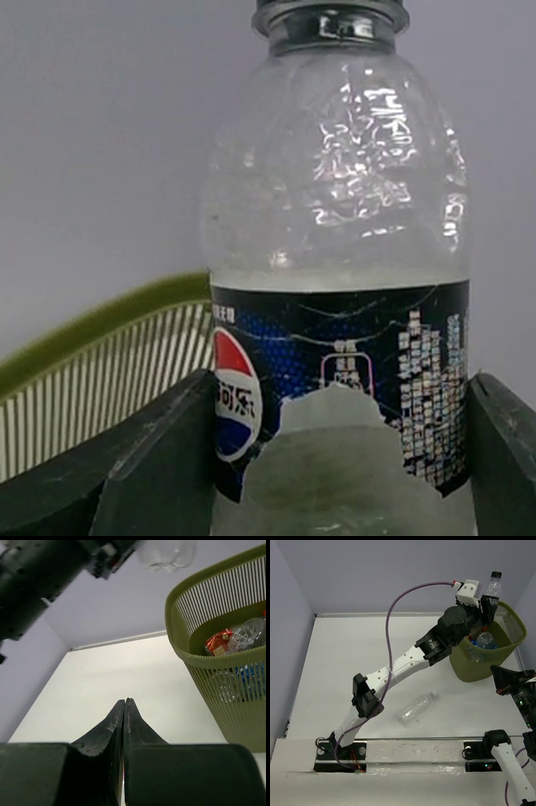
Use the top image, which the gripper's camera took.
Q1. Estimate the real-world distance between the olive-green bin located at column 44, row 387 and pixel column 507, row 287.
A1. 14.3 in

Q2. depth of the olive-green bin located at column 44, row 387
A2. 13.2 in

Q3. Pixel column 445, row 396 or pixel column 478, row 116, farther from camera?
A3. pixel column 478, row 116

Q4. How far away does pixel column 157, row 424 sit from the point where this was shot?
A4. 4.4 in

